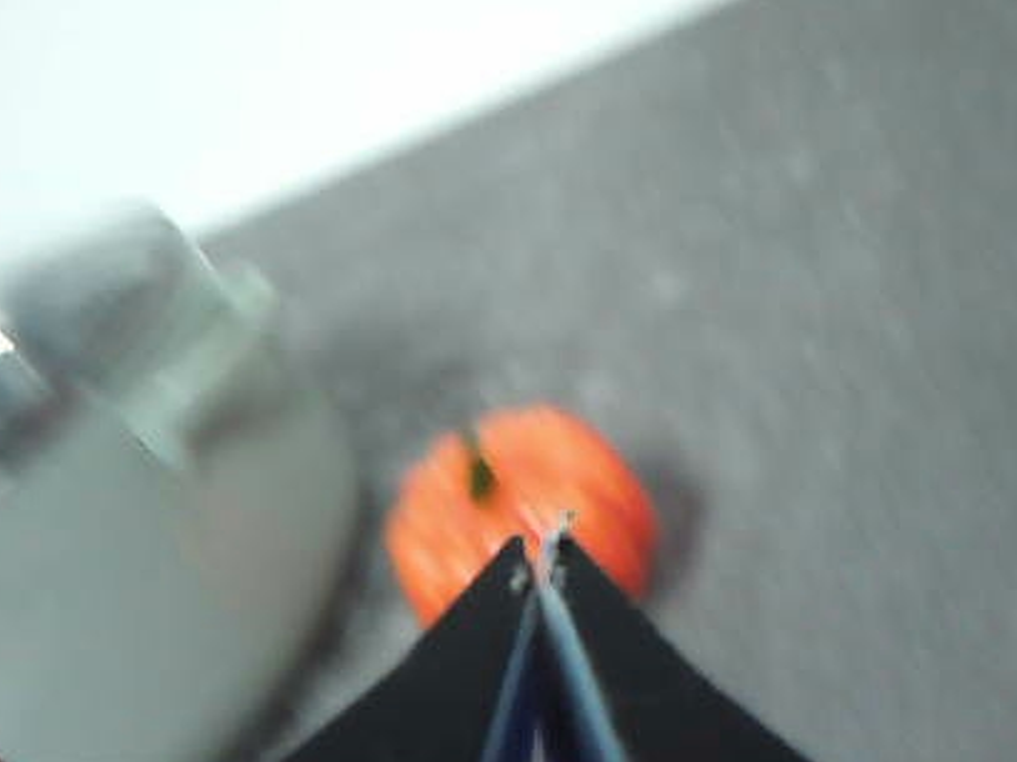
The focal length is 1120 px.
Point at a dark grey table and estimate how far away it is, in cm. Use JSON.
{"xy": [970, 251], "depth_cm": 40.3}
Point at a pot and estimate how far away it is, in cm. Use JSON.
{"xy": [48, 525], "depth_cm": 32.7}
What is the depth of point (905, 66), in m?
0.54
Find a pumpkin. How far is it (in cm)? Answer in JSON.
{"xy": [520, 500], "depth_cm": 33.3}
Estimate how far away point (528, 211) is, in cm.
63.8
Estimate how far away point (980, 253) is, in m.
0.40
